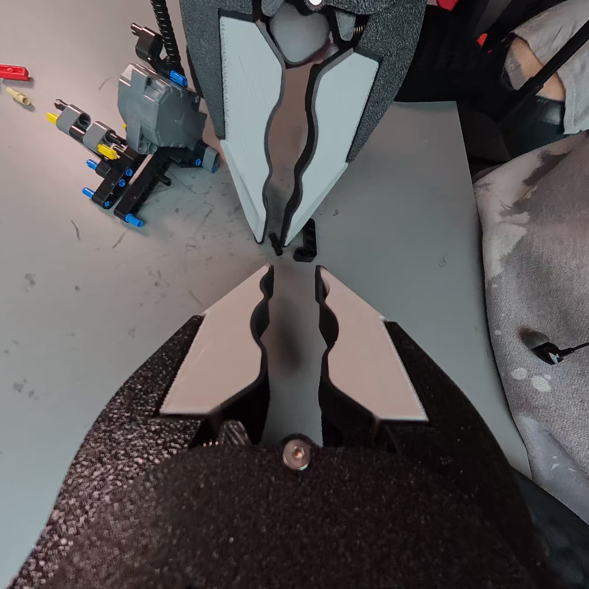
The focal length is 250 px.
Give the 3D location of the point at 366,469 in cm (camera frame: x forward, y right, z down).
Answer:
(4.9, 1.4, 3.5)

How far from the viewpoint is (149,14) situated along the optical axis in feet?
0.71

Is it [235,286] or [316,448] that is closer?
[316,448]

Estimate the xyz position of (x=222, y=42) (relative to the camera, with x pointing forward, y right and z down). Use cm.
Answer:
(9.6, -2.8, -9.8)

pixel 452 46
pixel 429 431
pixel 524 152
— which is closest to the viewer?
pixel 429 431

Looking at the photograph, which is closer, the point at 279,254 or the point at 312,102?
the point at 312,102

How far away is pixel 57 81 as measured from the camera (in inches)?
6.96

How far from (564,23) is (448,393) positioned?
851 mm

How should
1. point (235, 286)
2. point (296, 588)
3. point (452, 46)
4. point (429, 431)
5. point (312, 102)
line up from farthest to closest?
point (452, 46) > point (235, 286) > point (312, 102) > point (429, 431) > point (296, 588)

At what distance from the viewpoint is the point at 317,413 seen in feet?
0.48

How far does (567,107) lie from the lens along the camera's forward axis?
54.0 centimetres

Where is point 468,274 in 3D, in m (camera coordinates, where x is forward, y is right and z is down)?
(0.202, 0.142, -0.016)

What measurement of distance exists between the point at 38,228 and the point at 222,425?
6.73 inches

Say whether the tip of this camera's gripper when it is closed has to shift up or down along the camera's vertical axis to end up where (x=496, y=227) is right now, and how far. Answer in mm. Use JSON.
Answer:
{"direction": "up", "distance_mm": 40}

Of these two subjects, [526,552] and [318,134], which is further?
[318,134]

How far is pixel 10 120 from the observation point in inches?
6.33

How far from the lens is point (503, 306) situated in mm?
180

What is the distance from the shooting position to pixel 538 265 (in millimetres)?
171

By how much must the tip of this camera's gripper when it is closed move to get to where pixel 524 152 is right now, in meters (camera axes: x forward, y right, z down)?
(0.492, 0.601, -0.356)

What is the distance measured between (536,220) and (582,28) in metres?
0.58

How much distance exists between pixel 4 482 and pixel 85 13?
1.076 ft

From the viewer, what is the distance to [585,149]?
0.587ft

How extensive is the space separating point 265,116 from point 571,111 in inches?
32.27

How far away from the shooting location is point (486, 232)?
0.680 feet

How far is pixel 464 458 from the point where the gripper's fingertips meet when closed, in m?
0.12

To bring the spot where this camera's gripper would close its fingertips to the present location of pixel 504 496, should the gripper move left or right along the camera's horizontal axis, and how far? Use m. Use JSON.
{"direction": "right", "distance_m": 0.042}

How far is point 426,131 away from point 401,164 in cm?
6.0
